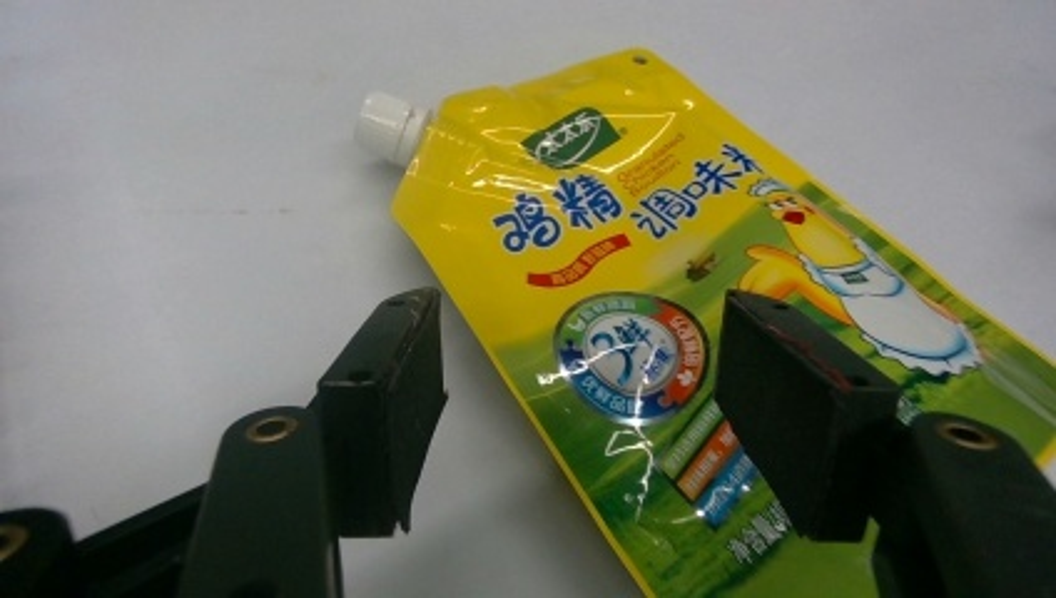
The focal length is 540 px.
How wide is the white cap at (389, 128), for grasping purposes? Use cm. Number only.
2.2
How far off is the white cap at (389, 128) from whoever took this picture? Use cm. Number only.
17.8
